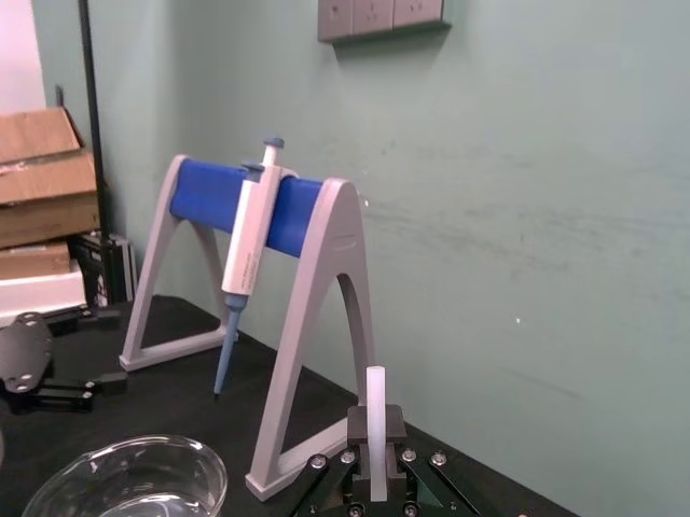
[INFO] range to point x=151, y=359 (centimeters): 55.8
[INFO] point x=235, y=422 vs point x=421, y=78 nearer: point x=235, y=422
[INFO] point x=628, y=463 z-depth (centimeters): 57.4
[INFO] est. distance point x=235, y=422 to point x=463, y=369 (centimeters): 41.3
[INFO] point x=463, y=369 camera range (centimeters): 72.4
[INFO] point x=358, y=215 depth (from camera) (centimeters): 36.8
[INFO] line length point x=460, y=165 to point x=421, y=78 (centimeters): 16.0
